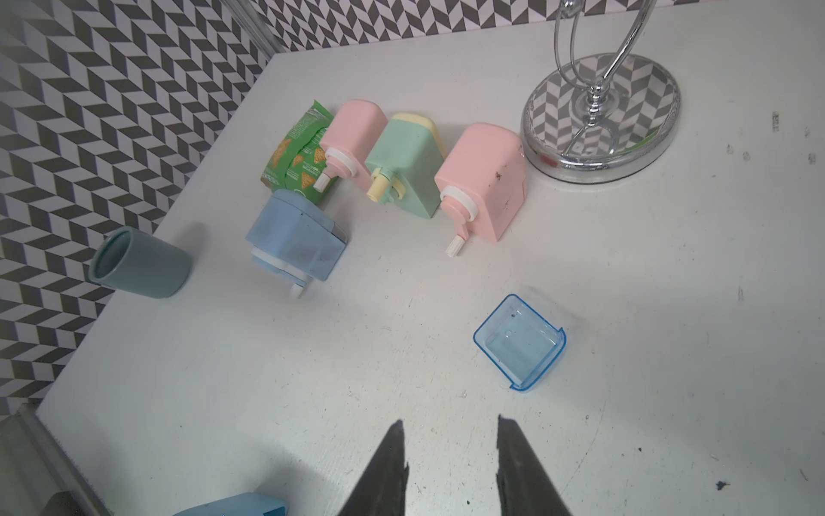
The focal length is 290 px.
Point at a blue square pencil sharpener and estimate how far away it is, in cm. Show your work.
Position in the image: (294, 237)
Edge pixels: (270, 270), (321, 210)
Apparent size = sqrt((321 - 270)^2 + (270 - 210)^2) = 79 px
Actual size ≈ 7.6 cm
Distance = focal length * actual size / apparent size = 290 * 7.6 / 79 = 27.9 cm
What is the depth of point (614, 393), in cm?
21.2
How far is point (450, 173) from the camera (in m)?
0.235
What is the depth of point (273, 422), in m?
0.283
